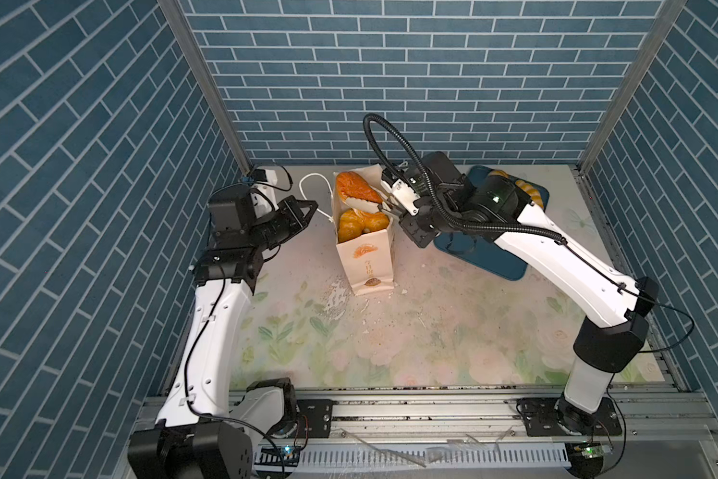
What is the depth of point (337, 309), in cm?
91.3
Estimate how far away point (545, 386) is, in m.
0.817
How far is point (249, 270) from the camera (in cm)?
53.6
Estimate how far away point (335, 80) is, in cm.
102.9
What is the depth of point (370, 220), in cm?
89.6
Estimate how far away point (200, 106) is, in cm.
102.1
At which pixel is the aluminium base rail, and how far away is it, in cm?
(341, 435), 73.5 cm
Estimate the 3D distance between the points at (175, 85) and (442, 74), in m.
0.705
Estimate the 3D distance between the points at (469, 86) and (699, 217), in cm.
65.1
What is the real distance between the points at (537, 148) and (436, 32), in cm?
55.8
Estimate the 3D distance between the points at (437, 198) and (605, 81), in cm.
83.8
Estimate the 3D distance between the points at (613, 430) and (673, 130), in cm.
70.5
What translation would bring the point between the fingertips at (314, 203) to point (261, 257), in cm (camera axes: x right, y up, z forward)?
-4.4, -8.6, -17.7
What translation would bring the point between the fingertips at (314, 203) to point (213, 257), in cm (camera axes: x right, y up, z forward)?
-9.4, -7.7, -23.0
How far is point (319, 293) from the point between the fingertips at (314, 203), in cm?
30.6
